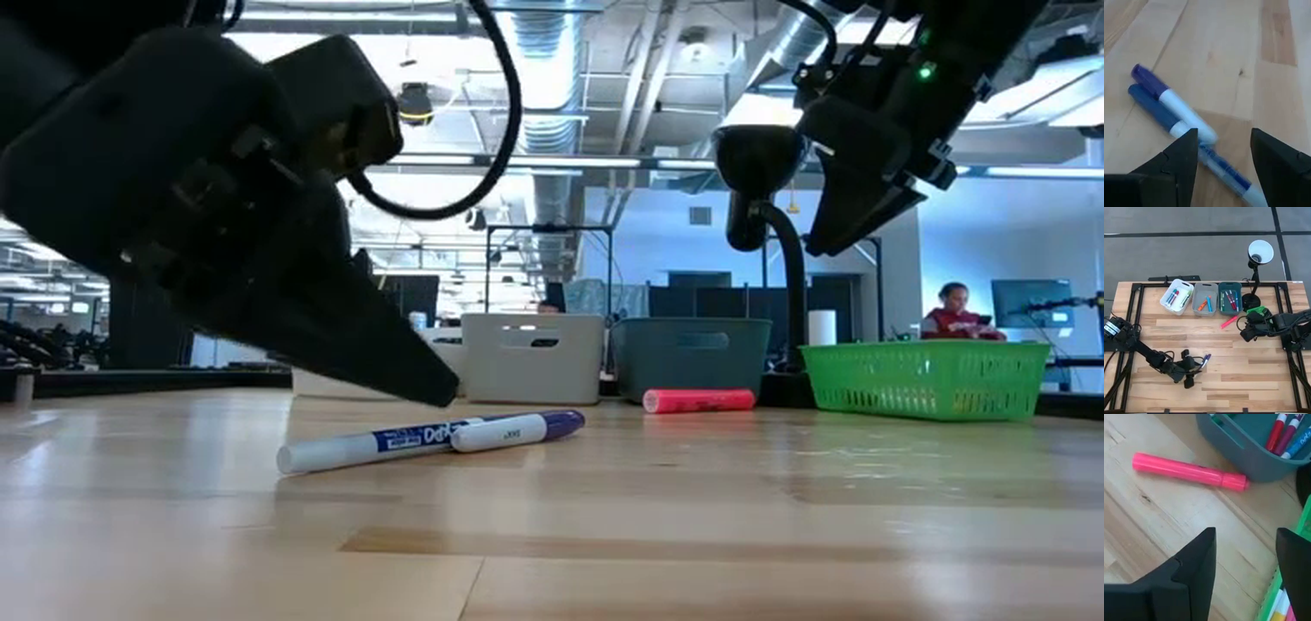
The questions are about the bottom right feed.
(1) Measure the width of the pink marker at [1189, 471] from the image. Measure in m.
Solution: 0.018 metres
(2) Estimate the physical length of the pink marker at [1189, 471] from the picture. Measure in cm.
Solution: 12.0 centimetres
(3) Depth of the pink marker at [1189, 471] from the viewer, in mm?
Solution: 236 millimetres
